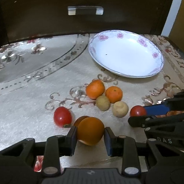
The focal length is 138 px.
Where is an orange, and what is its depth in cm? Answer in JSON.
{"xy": [90, 130], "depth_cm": 13.7}
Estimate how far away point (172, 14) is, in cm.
70.9
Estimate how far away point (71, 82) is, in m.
0.272
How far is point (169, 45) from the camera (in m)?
0.391
